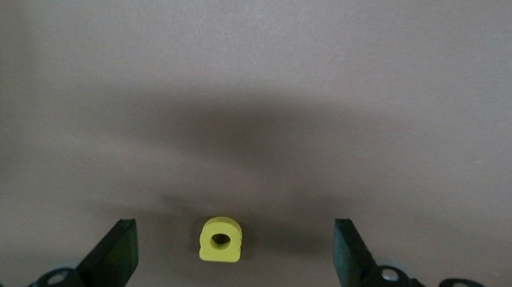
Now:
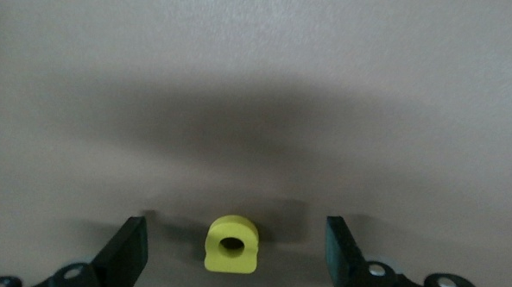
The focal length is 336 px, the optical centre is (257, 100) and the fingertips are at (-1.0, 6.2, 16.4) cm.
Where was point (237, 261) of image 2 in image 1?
[225, 252]
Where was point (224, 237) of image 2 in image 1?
[215, 233]
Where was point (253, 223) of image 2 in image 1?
[238, 223]
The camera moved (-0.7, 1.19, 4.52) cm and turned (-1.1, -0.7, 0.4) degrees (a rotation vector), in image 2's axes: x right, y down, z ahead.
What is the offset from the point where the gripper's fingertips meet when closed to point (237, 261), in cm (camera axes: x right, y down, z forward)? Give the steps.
Match in image 1: (225, 252)
Lens distortion: small
Without the rotation = (225, 252) rotated by (1.1, 0.7, -0.4) degrees = (230, 244)
Shift in y = 244 - 261 = -17 px
Pixels from centre = 244 - 100 = 144 px
Depth = (focal length * move down - pixels from centre * move ahead) / shift = (336 * 1.19 - 144 * 4.52) / (-17) = (399.84 - 650.88) / (-17) = -251.04 / (-17) = 14.8 cm
Right of the camera = (x - centre x) * depth / focal length = (237 - 257) * 14.8 / 336 = -0.9 cm
Down from the camera = (y - centre y) * depth / focal length = (261 - 100) * 14.8 / 336 = 7.1 cm
From the fingertips = (right, down, depth) - fingertips = (-0.9, 7.1, 14.8) - (-1.0, 6.2, 16.4) = (0.1, 0.9, -1.6) cm
If I closed now, would that point be between the fingertips? yes
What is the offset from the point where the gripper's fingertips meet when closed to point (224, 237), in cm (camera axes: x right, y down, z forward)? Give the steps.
Match in image 1: (215, 233)
Lens distortion: small
Without the rotation = (215, 233) rotated by (1.1, 0.7, -0.4) degrees = (220, 226)
Shift in y = 226 - 237 = -11 px
Pixels from centre = 226 - 100 = 126 px
Depth = (focal length * move down - pixels from centre * move ahead) / shift = (336 * 1.19 - 126 * 4.52) / (-11) = (399.84 - 569.52) / (-11) = -169.68 / (-11) = 15.4 cm
Right of the camera = (x - centre x) * depth / focal length = (224 - 257) * 15.4 / 336 = -1.5 cm
Down from the camera = (y - centre y) * depth / focal length = (237 - 100) * 15.4 / 336 = 6.3 cm
From the fingertips = (right, down, depth) - fingertips = (-1.5, 6.3, 15.4) - (-1.0, 6.2, 16.4) = (-0.5, 0.1, -1.0) cm
If I closed now, would that point be between the fingertips? yes
